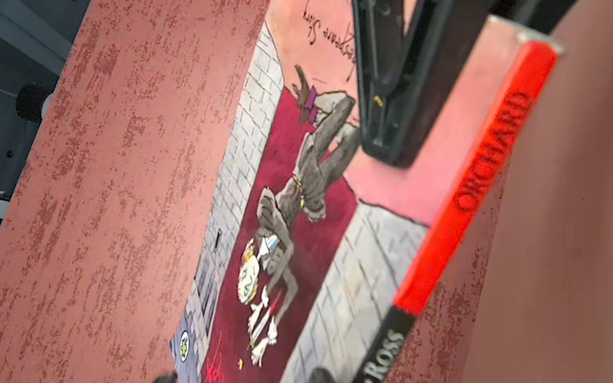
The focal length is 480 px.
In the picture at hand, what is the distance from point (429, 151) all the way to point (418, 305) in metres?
0.025

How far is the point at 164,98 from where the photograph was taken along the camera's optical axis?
60.1 cm

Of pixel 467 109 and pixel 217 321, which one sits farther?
pixel 217 321

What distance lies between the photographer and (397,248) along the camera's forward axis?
0.092 metres

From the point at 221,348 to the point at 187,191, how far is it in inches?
17.48

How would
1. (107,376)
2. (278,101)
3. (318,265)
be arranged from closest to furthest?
(318,265) < (278,101) < (107,376)

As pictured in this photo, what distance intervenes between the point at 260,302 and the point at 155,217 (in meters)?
0.471

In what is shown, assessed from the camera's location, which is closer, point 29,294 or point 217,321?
point 217,321

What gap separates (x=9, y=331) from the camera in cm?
57.5

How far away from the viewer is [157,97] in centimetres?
60.2

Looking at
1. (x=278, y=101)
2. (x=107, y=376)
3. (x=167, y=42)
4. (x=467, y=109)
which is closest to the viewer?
(x=467, y=109)

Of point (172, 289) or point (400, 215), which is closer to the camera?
point (400, 215)

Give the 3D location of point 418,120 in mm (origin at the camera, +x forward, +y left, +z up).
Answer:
(90, -20, 12)

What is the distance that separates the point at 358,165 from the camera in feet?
0.363

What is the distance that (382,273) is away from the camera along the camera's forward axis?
9.5cm

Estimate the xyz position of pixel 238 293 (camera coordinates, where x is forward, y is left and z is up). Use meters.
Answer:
(0.155, 0.022, -0.029)

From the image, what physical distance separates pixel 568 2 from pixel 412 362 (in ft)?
1.679

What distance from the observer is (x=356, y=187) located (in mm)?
109

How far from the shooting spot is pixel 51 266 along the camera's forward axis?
1.903 ft

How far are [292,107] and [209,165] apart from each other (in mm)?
450

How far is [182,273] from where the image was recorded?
0.570 meters

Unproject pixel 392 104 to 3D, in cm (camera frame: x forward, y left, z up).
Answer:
(9.7, -1.6, 1.6)

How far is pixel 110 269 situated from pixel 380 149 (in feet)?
1.795
